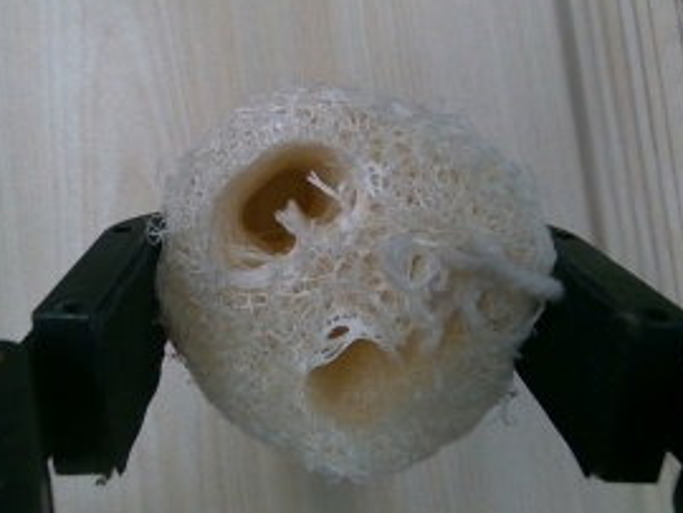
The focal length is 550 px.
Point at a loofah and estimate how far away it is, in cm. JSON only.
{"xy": [357, 286], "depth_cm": 7.0}
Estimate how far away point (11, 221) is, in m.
0.168
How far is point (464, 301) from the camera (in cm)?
7.0
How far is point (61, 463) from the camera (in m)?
0.069
